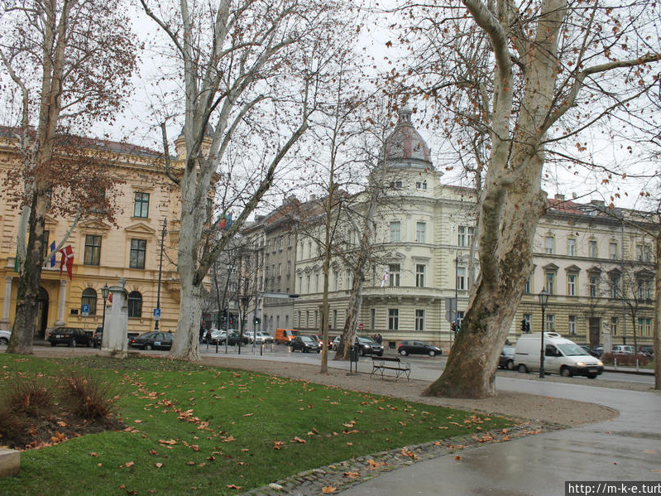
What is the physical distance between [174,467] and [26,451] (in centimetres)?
149

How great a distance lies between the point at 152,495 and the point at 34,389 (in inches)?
114

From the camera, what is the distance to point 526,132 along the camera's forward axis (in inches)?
555

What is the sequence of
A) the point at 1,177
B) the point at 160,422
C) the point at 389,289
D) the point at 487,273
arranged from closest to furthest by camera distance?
the point at 160,422
the point at 487,273
the point at 1,177
the point at 389,289

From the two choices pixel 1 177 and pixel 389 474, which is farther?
pixel 1 177

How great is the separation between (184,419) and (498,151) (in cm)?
884

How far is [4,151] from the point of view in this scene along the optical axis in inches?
1687

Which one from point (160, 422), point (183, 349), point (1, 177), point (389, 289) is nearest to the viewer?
point (160, 422)

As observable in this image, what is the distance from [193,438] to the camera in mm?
7658

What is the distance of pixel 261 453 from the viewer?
7382 millimetres

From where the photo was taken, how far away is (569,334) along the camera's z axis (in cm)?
6300

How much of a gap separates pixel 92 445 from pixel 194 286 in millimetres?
16975

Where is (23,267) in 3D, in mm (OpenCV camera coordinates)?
(-12458, 807, 23795)

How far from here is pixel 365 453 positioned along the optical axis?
26.2ft

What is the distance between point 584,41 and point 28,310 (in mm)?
21570

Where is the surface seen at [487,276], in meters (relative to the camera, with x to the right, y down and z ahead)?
(3.76, 0.69, 14.04)

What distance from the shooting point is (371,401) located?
12.8 meters

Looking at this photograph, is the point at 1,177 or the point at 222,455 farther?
the point at 1,177

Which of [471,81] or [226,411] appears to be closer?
[226,411]

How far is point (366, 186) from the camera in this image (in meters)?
27.0

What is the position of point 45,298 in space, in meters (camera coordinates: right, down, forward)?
(-22.14, 3.92, 45.47)

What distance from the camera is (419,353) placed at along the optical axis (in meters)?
50.5

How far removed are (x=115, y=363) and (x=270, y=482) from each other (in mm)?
13738
